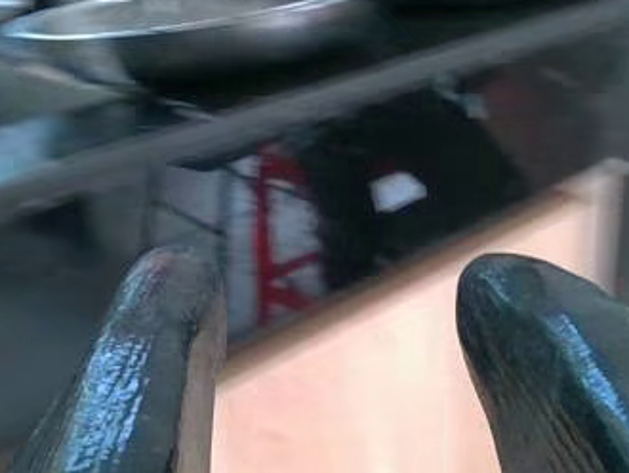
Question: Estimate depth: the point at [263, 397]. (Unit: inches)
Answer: 14.2

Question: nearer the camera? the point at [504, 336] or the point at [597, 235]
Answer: point at [504, 336]

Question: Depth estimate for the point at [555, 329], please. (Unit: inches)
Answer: 3.0

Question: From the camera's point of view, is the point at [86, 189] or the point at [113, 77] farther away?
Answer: point at [113, 77]

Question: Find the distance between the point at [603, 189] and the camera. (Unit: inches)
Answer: 19.0

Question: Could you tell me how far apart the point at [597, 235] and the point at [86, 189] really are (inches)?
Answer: 13.6

